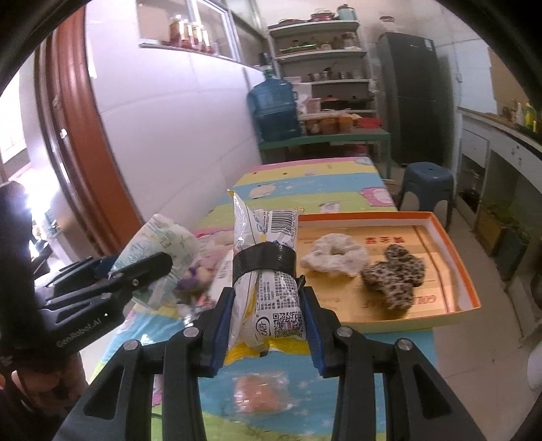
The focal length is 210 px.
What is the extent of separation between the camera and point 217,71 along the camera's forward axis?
0.72m

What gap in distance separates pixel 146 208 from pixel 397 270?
542 mm

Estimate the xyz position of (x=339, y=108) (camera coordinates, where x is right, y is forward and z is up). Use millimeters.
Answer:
(777, 1870, 1407)

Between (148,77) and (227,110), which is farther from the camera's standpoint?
(227,110)

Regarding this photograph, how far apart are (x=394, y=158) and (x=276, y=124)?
1.59m

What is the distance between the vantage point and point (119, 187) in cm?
37.5

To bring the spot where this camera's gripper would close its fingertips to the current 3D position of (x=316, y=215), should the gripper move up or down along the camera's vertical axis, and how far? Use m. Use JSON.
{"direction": "up", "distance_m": 0.079}

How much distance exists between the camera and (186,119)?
579 millimetres

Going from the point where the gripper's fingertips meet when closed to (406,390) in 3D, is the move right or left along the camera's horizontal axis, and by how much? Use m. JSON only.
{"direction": "right", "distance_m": 0.043}

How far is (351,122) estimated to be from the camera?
1040 mm

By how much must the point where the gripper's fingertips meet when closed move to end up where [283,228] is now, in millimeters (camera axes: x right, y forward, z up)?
(9, 6, 42)

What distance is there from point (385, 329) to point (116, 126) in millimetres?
636

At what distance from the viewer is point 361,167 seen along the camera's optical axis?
2.108ft

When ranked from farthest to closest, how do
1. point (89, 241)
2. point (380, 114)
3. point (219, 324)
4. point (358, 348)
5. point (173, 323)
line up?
1. point (380, 114)
2. point (89, 241)
3. point (173, 323)
4. point (219, 324)
5. point (358, 348)

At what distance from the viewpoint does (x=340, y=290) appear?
0.28 metres

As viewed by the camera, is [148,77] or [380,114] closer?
[148,77]

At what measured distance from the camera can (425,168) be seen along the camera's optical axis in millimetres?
887

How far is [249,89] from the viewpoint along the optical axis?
107.4 cm

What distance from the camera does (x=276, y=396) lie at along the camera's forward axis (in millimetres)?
162

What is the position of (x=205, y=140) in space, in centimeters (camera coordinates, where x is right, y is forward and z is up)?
(-23.3, 69.4, 35.8)

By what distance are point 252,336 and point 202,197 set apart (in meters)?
0.66

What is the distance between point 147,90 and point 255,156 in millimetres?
817

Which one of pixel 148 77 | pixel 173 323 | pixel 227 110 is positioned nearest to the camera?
pixel 173 323

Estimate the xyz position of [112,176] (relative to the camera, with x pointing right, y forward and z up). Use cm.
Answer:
(-34.7, 35.3, 13.4)

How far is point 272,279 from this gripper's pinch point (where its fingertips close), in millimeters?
21

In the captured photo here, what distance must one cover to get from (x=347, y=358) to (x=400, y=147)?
235.3cm

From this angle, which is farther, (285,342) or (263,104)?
(263,104)
